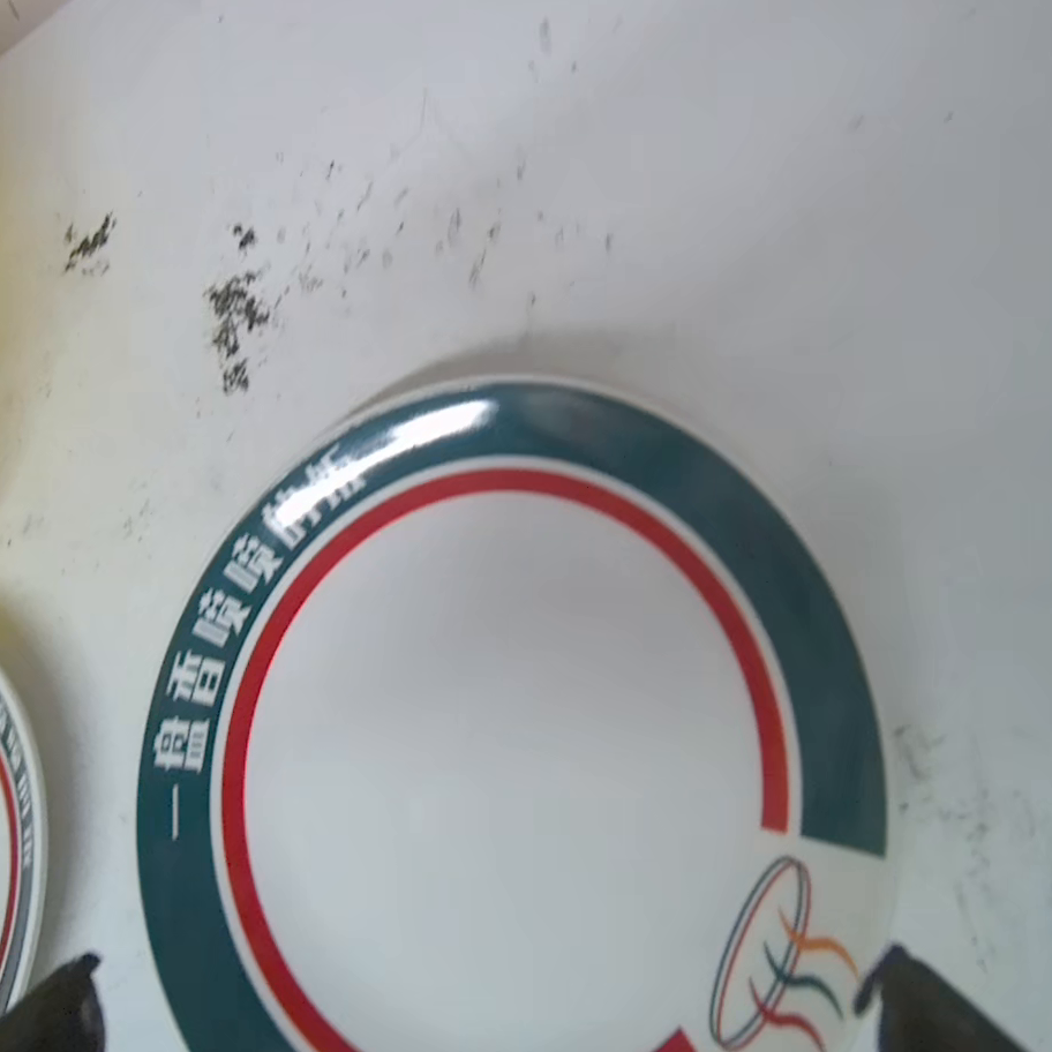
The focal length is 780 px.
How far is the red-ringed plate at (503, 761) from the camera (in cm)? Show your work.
True size ~ 19.9 cm
Edges: (137, 818), (889, 818)
Size in pixels = 889 - 137 = 752 px
Distance from the camera = focal length * true size / size in pixels = 780 * 19.9 / 752 = 20.6 cm
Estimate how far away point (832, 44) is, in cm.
23.8
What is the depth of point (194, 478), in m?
0.277
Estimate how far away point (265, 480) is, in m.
0.267
